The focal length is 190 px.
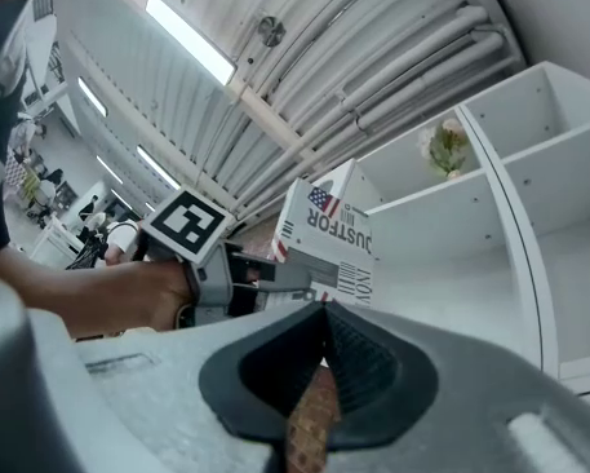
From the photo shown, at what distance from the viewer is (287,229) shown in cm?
26.7

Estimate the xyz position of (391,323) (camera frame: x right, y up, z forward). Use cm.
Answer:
(4.1, -4.0, 7.9)

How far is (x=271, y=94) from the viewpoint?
5.364 feet

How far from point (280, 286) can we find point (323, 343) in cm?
11.7

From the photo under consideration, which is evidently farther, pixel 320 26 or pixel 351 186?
pixel 320 26

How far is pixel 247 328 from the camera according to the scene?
0.080 meters

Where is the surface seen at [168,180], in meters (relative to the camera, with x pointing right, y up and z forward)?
(-2.378, 0.948, 3.289)

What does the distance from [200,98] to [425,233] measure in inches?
108.80

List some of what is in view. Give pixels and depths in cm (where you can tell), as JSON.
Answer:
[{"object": "small plant", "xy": [444, 146], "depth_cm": 38.1}, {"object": "book", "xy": [332, 229]}]

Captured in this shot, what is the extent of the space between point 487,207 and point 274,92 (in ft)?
6.515

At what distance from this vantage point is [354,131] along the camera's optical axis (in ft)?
3.861

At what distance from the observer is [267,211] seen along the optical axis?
2686 millimetres

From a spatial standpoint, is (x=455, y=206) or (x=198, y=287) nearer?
(x=198, y=287)

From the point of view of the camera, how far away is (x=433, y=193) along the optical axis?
31.1cm

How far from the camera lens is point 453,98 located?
73.1cm

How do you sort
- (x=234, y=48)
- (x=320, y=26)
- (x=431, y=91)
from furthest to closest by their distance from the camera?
(x=234, y=48) → (x=320, y=26) → (x=431, y=91)

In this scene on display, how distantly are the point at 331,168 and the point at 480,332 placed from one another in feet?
5.023

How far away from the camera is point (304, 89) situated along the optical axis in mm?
1451
